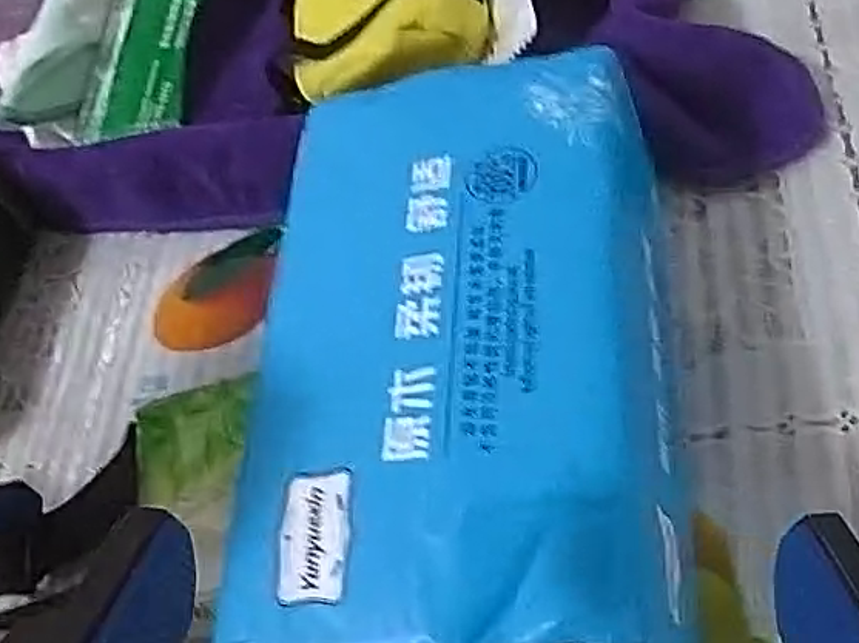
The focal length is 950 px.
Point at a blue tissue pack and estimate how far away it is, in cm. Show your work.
Location: (468, 370)
Opposite edges: (250, 395), (672, 376)
Apparent size = √((672 − 250)² + (395 − 376)²) = 422 px
Actual size ≈ 9.1 cm
Depth = focal length × actual size / apparent size = 950 × 9.1 / 422 = 20.5 cm
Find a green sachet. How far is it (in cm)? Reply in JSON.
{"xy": [159, 31], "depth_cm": 37.8}
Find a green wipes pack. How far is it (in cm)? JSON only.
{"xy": [190, 432], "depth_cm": 25.2}
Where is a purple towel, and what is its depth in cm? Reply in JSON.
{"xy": [714, 93], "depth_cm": 26.7}
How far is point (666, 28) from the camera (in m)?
0.27
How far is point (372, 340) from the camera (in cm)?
20.0
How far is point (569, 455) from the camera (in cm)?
17.2
